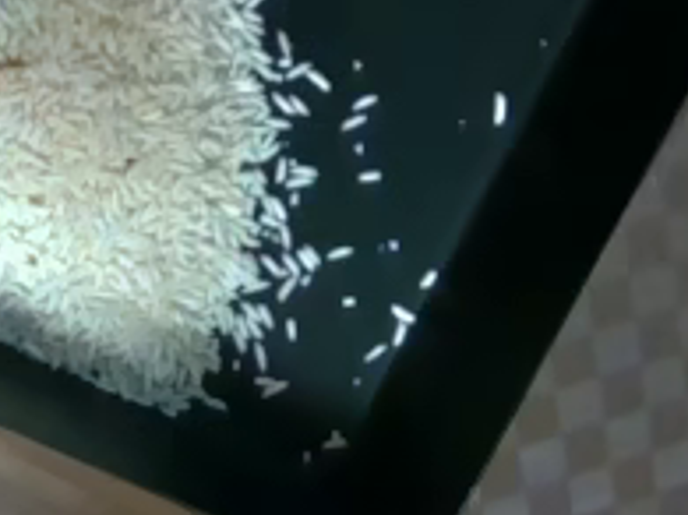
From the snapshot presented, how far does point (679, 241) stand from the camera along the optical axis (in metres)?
0.317

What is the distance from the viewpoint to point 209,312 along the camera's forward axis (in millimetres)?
270

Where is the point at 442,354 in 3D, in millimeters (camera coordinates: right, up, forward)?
(22, -23, 285)

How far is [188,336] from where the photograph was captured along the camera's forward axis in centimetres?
26.9

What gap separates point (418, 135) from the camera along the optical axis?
284mm

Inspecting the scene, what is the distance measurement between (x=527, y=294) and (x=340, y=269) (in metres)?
0.043

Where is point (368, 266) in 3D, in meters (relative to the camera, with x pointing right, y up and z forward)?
(0.005, -0.002, 0.285)

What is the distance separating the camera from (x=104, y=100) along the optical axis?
9.90 inches

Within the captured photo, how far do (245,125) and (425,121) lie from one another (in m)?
0.046

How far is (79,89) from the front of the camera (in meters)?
0.249

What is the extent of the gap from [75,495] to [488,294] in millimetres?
110

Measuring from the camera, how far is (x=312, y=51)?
0.270 metres

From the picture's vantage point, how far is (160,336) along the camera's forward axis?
266 mm

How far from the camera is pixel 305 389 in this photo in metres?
0.284

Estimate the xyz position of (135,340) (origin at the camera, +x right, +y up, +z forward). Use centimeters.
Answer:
(-4.9, -1.9, 26.4)
